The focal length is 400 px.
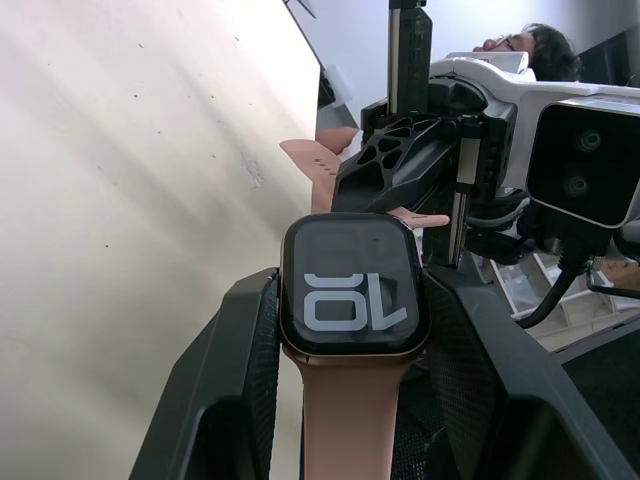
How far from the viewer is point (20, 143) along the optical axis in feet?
0.391

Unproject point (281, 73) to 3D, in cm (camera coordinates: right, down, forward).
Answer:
(-3.5, -15.1, 35.6)

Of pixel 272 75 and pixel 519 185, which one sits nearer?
pixel 519 185

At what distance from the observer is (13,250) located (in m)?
0.106

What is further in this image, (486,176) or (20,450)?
(486,176)

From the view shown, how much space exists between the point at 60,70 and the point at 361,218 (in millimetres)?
127

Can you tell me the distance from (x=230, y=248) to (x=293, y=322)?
0.107 metres

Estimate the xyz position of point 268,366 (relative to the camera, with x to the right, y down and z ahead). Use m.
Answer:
(-0.010, 0.024, 0.075)

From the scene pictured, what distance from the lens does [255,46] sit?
32.8 centimetres

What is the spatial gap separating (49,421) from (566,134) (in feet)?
0.606

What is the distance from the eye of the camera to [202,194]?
18.5cm

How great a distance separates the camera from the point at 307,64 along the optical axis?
1.453 feet

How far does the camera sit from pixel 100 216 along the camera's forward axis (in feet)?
0.437

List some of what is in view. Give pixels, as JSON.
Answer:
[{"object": "person", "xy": [529, 45]}]

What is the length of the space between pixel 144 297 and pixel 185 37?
0.572 ft

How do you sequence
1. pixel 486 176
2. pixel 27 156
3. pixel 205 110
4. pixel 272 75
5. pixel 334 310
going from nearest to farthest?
pixel 334 310 → pixel 27 156 → pixel 486 176 → pixel 205 110 → pixel 272 75

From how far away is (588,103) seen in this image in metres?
0.140

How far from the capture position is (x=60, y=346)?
0.104 metres
